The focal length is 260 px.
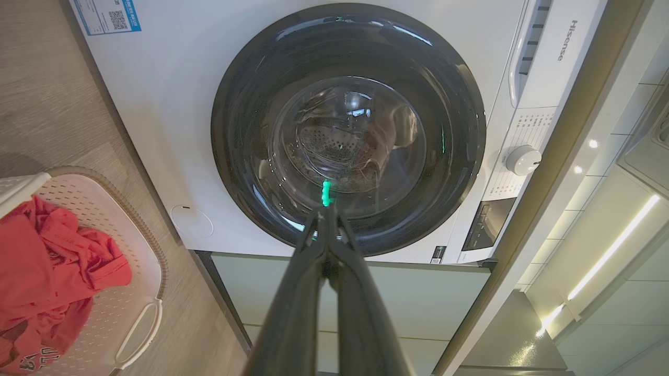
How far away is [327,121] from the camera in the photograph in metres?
0.47

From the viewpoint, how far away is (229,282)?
0.80 meters

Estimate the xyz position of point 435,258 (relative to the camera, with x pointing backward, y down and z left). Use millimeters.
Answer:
(-606, 186, -243)

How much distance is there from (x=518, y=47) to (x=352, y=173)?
330mm

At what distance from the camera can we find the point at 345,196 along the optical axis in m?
0.55

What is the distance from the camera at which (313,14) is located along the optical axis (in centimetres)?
34.0

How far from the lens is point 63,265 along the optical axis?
1.160ft

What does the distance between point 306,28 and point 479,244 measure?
1.822ft

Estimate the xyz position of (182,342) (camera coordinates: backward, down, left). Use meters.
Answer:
(-0.735, 0.480, 0.448)

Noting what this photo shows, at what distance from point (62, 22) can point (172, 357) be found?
82.4 cm

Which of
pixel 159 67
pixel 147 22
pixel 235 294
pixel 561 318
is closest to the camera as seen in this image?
pixel 147 22

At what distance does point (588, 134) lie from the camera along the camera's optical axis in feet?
1.24

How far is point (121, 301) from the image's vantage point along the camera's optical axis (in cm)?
43.0

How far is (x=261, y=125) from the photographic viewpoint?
44.5 centimetres

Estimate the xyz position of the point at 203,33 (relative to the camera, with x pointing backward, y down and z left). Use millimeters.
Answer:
(-385, -226, 201)

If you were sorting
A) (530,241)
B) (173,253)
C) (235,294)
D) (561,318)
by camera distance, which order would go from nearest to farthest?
(530,241) → (173,253) → (235,294) → (561,318)

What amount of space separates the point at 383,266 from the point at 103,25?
2.457ft

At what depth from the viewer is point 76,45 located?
1.392 ft

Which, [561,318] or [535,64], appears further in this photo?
[561,318]

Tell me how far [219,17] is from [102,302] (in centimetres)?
51.4

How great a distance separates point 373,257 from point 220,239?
0.39 metres

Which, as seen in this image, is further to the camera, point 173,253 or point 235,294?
point 235,294

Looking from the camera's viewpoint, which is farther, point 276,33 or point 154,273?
point 154,273
